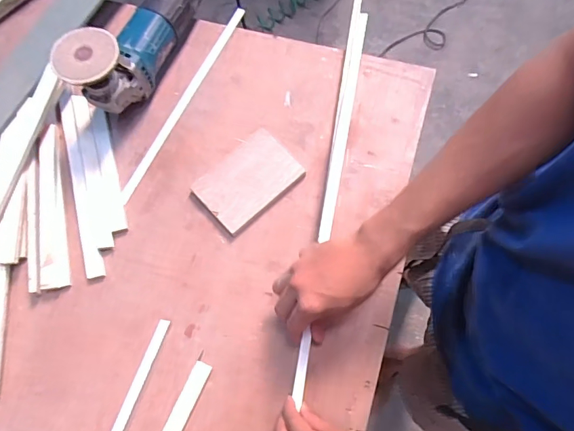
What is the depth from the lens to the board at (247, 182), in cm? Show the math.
Opposite edges: (210, 213), (286, 148)
True size across the view ≈ 13.3 cm
Apparent size = √((286 − 210)² + (213 − 148)²) = 100 px
Focal length ≈ 420 px
Depth = focal length × true size ÷ apparent size = 420 × 13.3 ÷ 100 = 55.9 cm
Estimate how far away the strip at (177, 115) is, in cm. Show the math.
Opposite edges: (243, 9), (123, 199)
True size across the view ≈ 31.7 cm
Apparent size = √((243 − 123)² + (199 − 9)²) = 225 px
Depth = focal length × true size ÷ apparent size = 420 × 31.7 ÷ 225 = 59.2 cm
